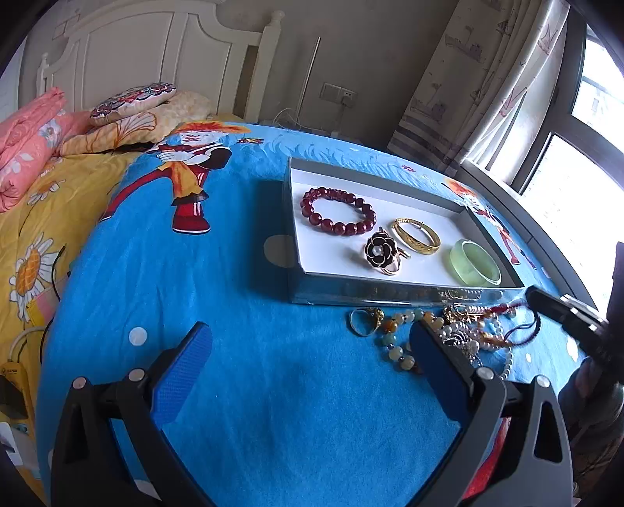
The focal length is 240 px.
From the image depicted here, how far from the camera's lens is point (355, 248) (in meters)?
0.211

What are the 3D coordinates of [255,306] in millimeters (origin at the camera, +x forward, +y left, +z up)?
(148, 35, -31)

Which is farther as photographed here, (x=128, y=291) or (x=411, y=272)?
(x=411, y=272)

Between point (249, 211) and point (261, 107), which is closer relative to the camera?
point (249, 211)

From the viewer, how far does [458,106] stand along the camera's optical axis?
68.3 centimetres

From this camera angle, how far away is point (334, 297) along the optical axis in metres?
0.156

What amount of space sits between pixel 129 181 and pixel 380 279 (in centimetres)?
27.3

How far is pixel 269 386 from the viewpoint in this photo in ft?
0.376

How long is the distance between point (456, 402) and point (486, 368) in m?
0.017

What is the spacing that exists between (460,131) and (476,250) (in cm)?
63.9

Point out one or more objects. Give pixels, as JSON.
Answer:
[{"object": "yellow power strip", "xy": [13, 376]}]

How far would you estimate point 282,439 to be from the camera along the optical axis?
0.312 ft

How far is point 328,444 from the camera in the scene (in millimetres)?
97

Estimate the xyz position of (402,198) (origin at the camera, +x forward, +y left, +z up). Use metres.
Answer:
(0.303, -0.123, 0.079)

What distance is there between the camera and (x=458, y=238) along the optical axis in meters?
0.297

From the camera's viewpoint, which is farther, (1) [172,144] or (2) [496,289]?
(1) [172,144]

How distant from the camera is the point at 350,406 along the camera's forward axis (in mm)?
116

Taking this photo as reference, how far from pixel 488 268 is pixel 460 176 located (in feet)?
2.072
